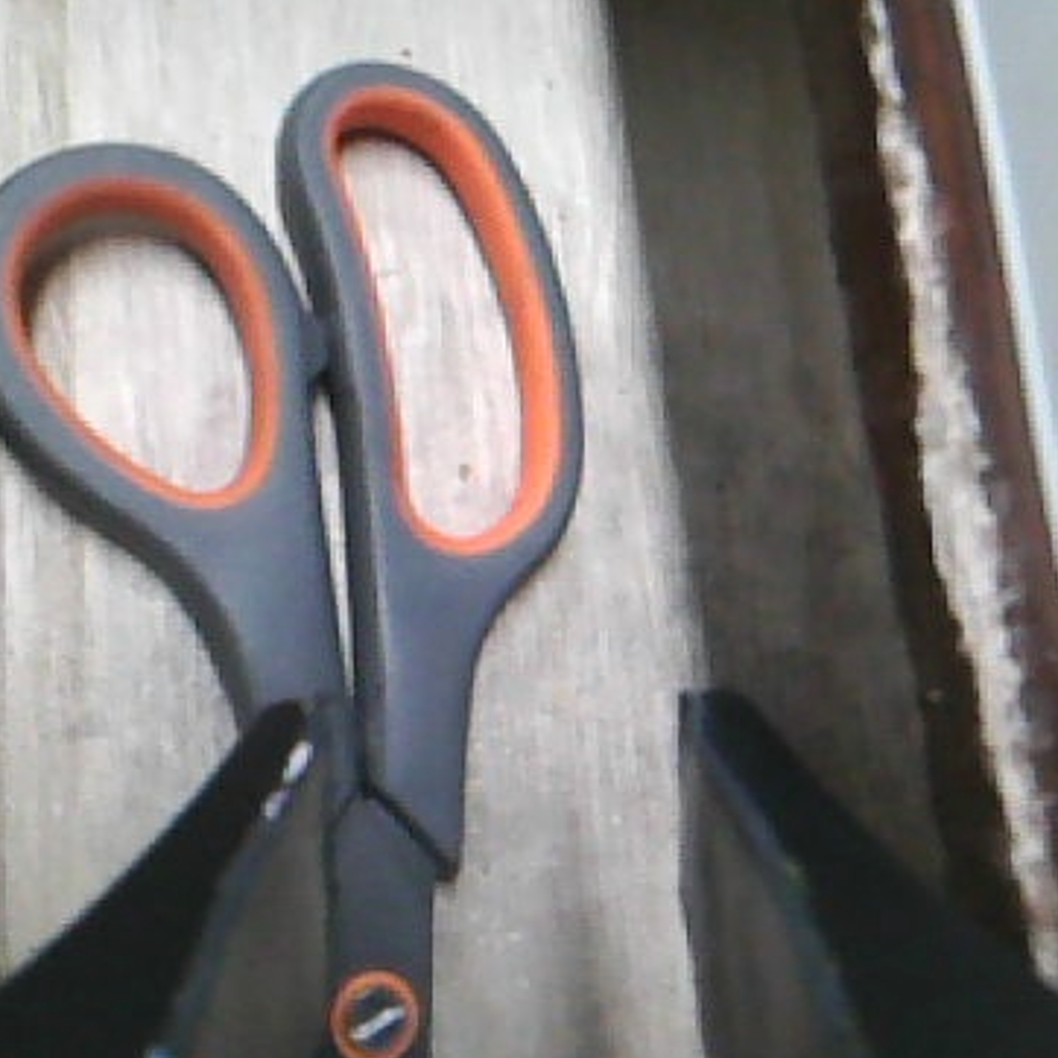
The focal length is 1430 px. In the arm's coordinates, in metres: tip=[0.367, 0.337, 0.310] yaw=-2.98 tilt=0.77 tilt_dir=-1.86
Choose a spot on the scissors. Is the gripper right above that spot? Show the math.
Scissors: at (396, 676)
Where the gripper would land: (320, 833)
Error right in the image ≈ 0.006 m
Error up in the image ≈ 0.018 m
Image right, in the arm's axes = (cos(yaw), sin(yaw)) = (cos(-2.98), sin(-2.98)) = (-0.987, -0.161)
Image up, in the arm's axes = (-sin(yaw), cos(yaw)) = (0.161, -0.987)
Move = error right · image right + error up · image up = 0.006 · (-0.987, -0.161) + 0.018 · (0.161, -0.987) = (-0.003, -0.019) m
Target = tip + move = (0.367, 0.337) + (-0.003, -0.019) = (0.364, 0.318) m
Length of the move = √((-0.003)² + (-0.019)²) = 0.019 m
Lined up (within 0.02 m)? 0.019 < 0.02, so yes
